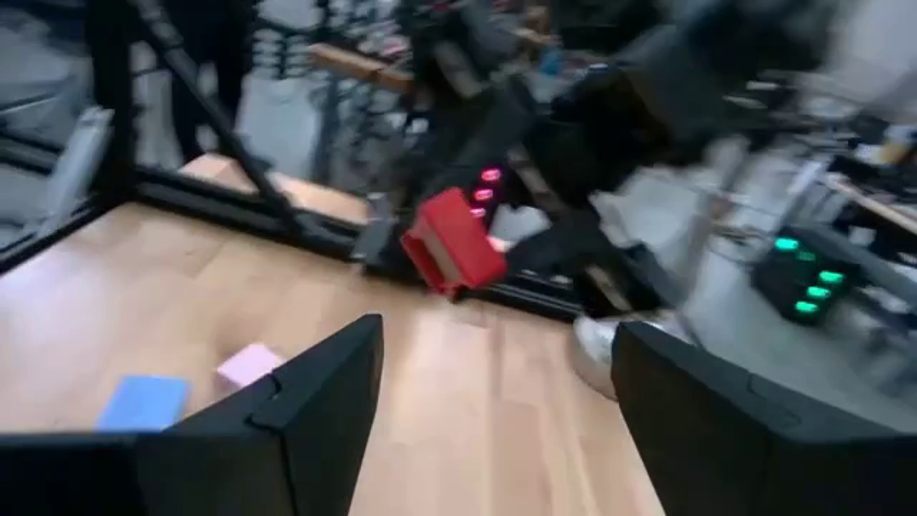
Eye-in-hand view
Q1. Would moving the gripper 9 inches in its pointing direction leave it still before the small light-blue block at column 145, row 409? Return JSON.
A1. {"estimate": false}

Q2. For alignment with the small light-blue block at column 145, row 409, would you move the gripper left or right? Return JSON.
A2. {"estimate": "left"}

